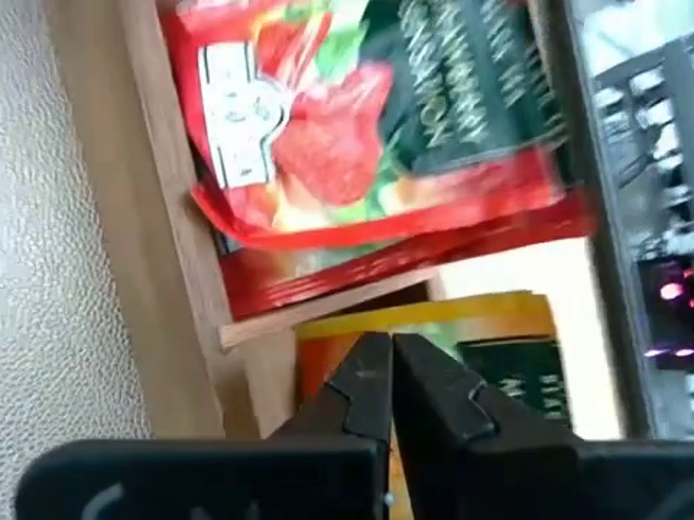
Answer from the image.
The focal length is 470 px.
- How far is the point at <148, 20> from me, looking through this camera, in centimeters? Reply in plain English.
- From the viewpoint of this photo, the point at <148, 20> is 10.3 cm away.
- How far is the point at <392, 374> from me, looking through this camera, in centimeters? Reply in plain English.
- From the viewpoint of this photo, the point at <392, 374> is 8.4 cm away.
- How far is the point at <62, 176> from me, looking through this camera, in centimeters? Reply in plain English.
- From the viewpoint of this photo, the point at <62, 176> is 12.3 cm away.
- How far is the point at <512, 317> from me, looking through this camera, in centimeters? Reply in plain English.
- From the viewpoint of this photo, the point at <512, 317> is 11.2 cm away.
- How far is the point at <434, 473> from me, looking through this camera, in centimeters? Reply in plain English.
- From the viewpoint of this photo, the point at <434, 473> is 7.1 cm away.
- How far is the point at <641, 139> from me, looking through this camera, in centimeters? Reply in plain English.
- From the viewpoint of this photo, the point at <641, 139> is 220.4 cm away.
